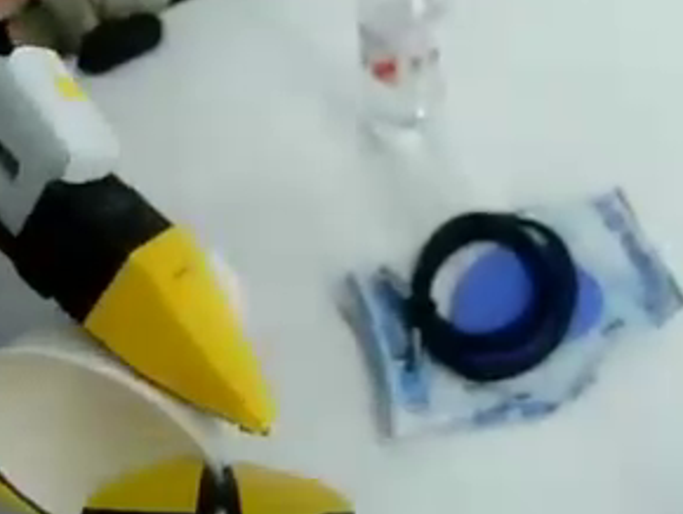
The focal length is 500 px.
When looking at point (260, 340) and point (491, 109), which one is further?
point (491, 109)

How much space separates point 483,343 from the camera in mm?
282

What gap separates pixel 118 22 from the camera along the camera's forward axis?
44.9 cm

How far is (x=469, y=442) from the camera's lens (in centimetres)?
27.3

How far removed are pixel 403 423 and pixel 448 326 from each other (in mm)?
61

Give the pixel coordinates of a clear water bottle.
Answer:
[399, 29]

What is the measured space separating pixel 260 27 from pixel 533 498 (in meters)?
0.462

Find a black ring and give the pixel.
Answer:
(493, 293)

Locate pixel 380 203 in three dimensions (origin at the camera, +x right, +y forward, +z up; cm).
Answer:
(2.8, 35.2, 3.7)

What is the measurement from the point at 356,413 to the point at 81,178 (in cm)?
23.3

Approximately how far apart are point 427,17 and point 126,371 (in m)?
0.265

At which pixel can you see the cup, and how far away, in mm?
(60,418), 99 mm

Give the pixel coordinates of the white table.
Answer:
[630,41]

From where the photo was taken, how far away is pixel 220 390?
3.89 inches

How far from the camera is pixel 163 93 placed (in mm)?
423

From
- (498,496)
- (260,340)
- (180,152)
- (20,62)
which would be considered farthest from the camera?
(180,152)

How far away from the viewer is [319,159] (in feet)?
1.227

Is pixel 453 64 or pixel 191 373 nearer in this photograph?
pixel 191 373

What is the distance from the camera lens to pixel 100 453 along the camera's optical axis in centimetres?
10.3

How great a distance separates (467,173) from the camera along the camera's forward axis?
0.361 m

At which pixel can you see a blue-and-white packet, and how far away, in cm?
(630, 265), 30.4 cm

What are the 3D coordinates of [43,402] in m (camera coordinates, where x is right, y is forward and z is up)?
(-0.066, 0.097, -0.035)
